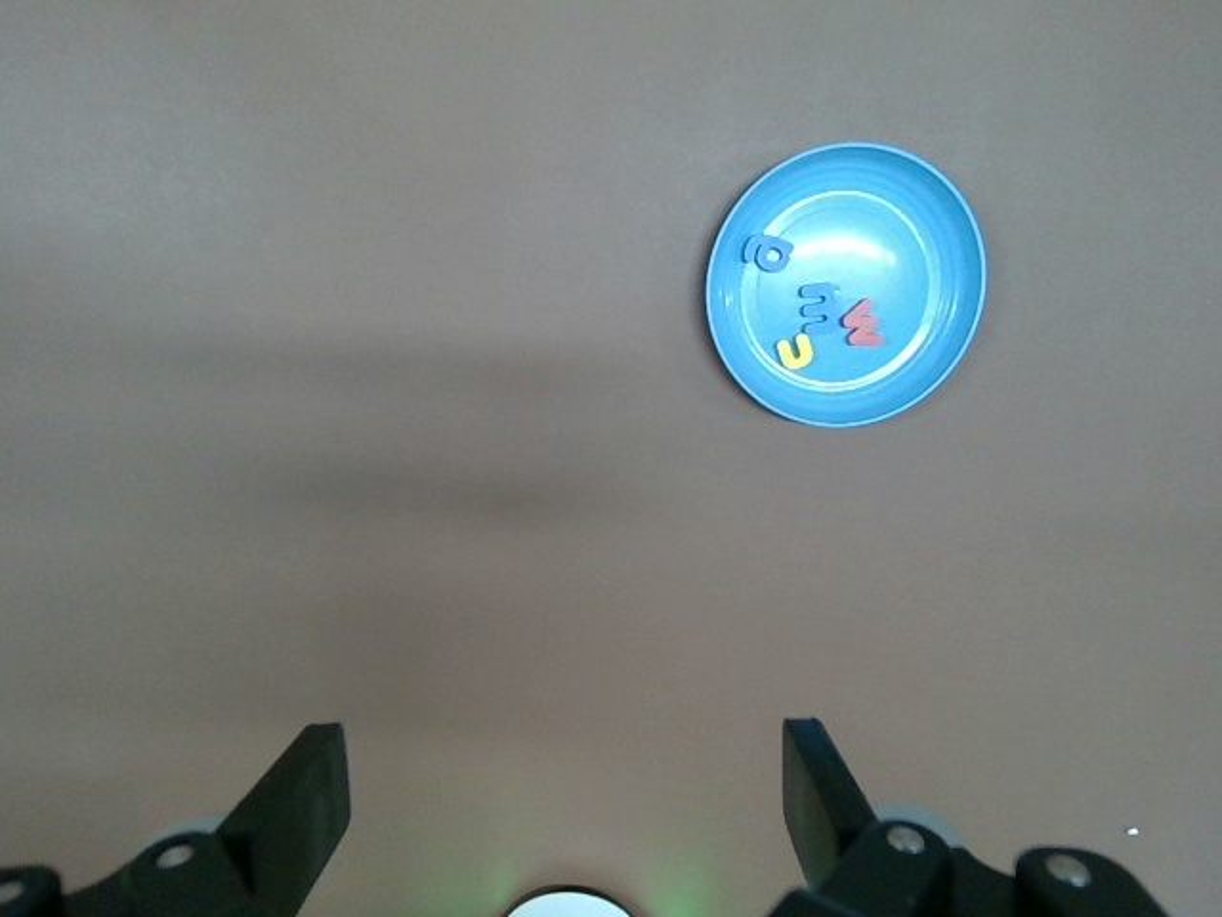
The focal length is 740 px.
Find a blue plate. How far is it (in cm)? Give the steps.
Position in the image: (846, 266)
Edge pixels: (845, 144), (845, 425)
Span in the image = 425 − 144 = 281 px
Real span ≈ 19.5 cm
Depth = focal length × real span ÷ span in the image = 740 × 19.5 ÷ 281 = 51.4 cm
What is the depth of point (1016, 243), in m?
0.530
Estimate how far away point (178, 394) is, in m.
0.581
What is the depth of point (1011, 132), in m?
0.513
